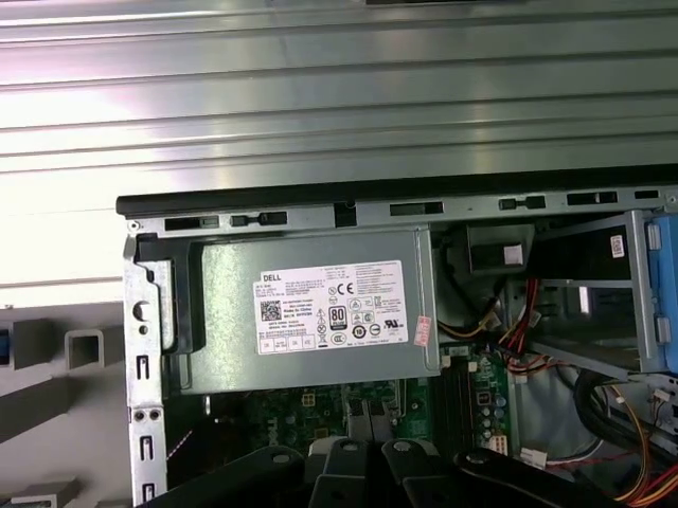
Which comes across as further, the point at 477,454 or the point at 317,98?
the point at 317,98

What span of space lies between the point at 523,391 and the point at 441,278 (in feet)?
0.406

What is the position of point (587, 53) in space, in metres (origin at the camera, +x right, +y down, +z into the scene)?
(0.236, -0.196, 0.393)

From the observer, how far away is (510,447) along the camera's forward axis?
0.355 m

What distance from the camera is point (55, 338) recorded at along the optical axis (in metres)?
0.361

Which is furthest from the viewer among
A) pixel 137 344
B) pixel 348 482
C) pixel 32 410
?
pixel 32 410

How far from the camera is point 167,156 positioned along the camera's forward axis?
0.376m

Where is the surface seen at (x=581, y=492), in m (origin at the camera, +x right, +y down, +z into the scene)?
(0.052, 0.050, 0.088)

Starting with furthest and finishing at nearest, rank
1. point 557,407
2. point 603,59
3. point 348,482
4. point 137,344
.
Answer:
point 603,59, point 557,407, point 137,344, point 348,482

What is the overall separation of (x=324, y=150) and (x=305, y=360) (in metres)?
0.224

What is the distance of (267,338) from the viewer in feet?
0.704

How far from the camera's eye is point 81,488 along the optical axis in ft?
1.165

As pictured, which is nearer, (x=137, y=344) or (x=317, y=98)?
(x=137, y=344)

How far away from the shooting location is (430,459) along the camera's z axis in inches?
4.06

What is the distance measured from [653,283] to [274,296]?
0.647 ft

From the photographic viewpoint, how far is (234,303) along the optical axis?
21.5 cm

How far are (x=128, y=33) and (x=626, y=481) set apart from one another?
1.981ft

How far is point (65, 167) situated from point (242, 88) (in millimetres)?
174

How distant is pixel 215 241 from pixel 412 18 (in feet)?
1.011

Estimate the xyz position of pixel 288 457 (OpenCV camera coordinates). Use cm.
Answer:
(-1.2, 4.9, 10.3)

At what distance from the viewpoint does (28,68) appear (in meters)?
0.377

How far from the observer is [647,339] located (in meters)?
0.211

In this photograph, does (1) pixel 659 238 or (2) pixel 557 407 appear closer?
(1) pixel 659 238
